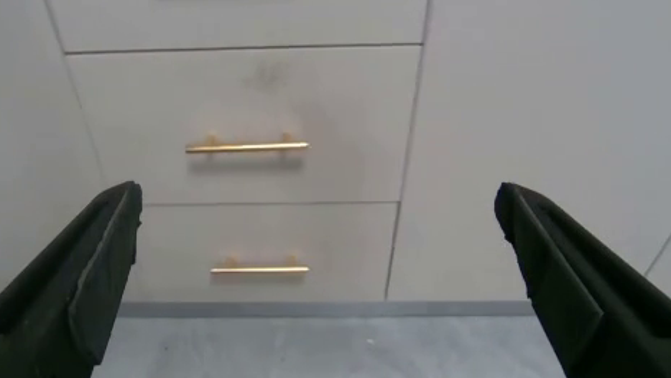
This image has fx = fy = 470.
Checking: how far is the point at (164, 120) from my camera right now (centimetres)? Format: JSON
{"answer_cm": 57.4}
Checking: how far is the point at (200, 214) from my camera right now (centimetres)? Format: JSON
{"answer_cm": 68.1}
camera to the point at (426, 29) distance pls
In centimetres, please. Format: JSON
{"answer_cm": 54.5}
camera to the point at (394, 23) distance pls
In centimetres, please. Format: JSON
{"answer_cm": 53.4}
The point at (206, 265) to the point at (394, 23), how far (centimetres)? Format: JSON
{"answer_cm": 47.0}
